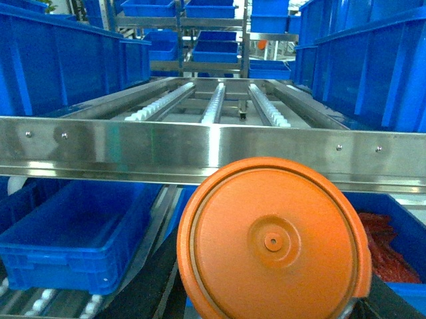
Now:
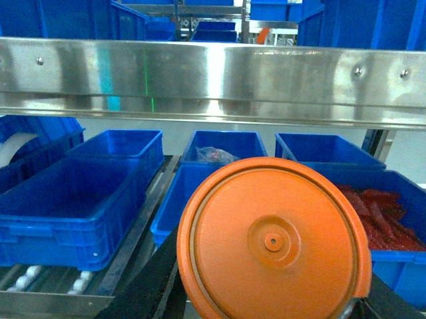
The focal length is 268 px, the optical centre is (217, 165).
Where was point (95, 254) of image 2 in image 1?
[105, 279]
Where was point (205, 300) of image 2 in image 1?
on the gripper
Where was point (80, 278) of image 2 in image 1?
[91, 301]
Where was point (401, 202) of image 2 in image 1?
[392, 224]
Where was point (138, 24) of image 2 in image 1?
[142, 52]
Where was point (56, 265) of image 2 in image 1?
[69, 289]
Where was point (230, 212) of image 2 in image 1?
moved
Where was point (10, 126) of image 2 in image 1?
hidden
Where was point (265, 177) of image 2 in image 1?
moved
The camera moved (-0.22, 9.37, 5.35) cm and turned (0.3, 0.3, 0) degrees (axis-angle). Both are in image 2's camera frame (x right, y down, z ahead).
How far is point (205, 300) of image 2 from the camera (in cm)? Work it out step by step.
Match in image 1: it moves with the camera, so can't triangulate
Depth ≈ 6.3 cm
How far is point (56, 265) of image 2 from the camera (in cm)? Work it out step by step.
Match in image 1: (69, 289)
Lens distortion: small
Corrected for the turn = (69, 289) rotated by (-0.3, -0.3, 0) degrees = (67, 291)
Parallax in y = 291 - 265 = 26 px
Pixels from centre = 291 - 165 = 126 px
Depth = (focal length × move down - pixels from centre × move ahead) / parallax = (268 × 9.37 - 126 × 5.35) / 26 = (2511.16 - 674.1) / 26 = 1837.06 / 26 = 70.7 cm
